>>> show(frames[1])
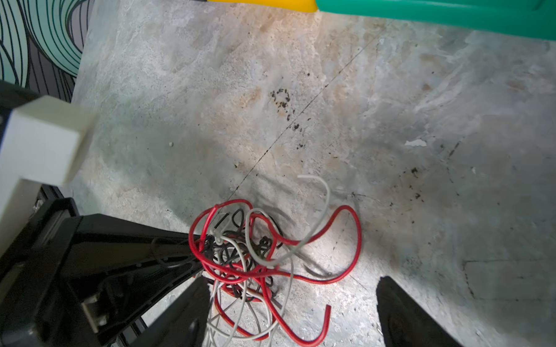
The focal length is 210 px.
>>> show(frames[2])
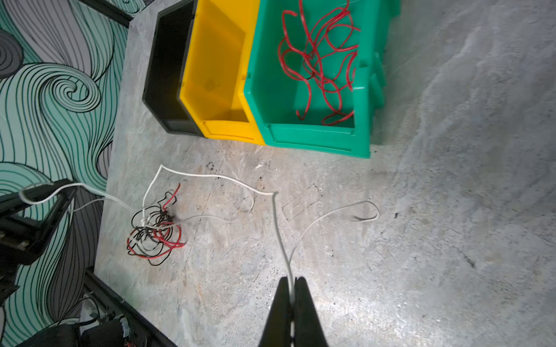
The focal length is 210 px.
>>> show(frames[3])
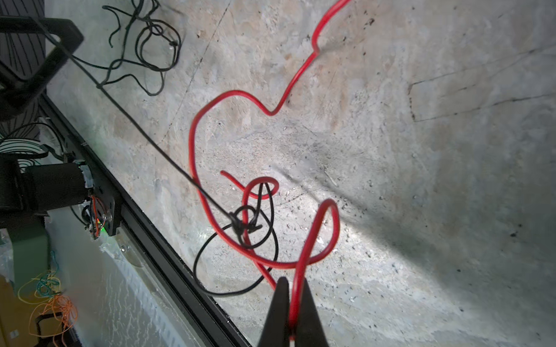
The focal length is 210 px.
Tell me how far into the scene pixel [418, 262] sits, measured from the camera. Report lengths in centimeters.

11.3

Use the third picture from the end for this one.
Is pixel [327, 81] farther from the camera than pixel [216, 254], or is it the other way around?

pixel [216, 254]

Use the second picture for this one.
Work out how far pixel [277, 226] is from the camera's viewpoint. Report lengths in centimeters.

26.4

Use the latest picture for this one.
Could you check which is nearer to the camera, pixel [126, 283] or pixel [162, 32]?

pixel [162, 32]

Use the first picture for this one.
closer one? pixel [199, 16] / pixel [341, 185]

pixel [341, 185]

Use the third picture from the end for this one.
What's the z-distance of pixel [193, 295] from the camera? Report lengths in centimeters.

8.4

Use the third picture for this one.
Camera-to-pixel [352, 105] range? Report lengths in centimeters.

12.1

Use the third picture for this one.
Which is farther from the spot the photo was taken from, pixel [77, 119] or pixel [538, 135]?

pixel [77, 119]

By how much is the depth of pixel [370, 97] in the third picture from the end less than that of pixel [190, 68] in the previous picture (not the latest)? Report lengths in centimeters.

14.1

